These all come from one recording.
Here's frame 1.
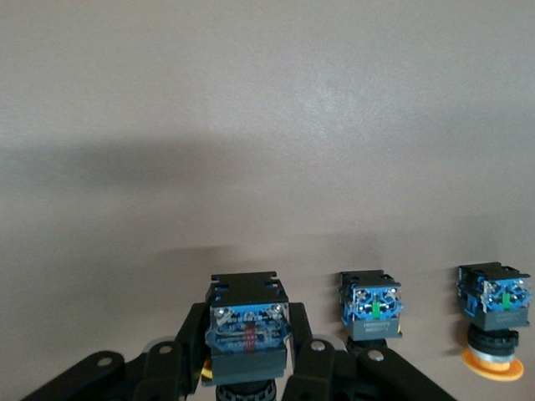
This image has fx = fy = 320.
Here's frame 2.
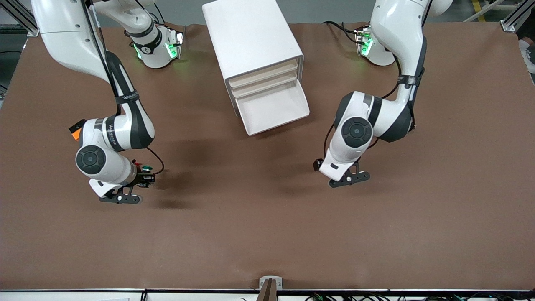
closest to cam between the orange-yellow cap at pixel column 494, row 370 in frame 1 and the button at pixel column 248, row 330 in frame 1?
The button.
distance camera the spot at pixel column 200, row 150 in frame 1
8.1 inches.
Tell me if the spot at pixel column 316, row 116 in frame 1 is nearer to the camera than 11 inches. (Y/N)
Y.
